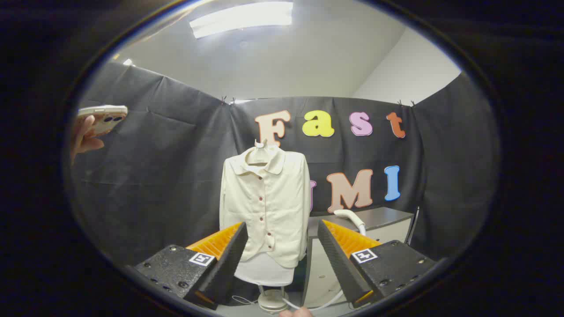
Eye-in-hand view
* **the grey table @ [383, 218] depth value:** 21.1 inches
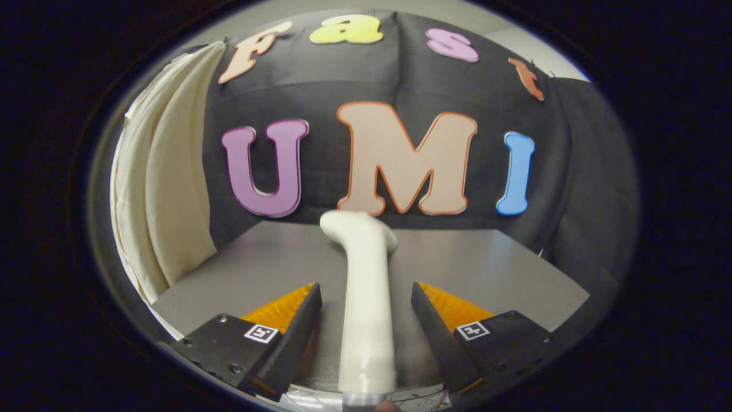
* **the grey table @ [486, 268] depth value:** 7.8 inches
